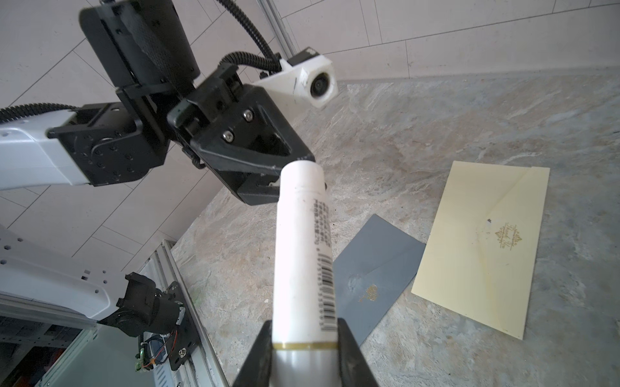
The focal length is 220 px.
If a scanner bar swept this photo starting at its right side, which would it pass over sooner, the cream envelope seen at [480, 251] or the grey envelope seen at [372, 268]? Return JSON. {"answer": "the cream envelope"}
Of the cream envelope seen at [480, 251] or the grey envelope seen at [372, 268], which would a left-moving sweep hit last? Return JSON. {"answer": "the grey envelope"}
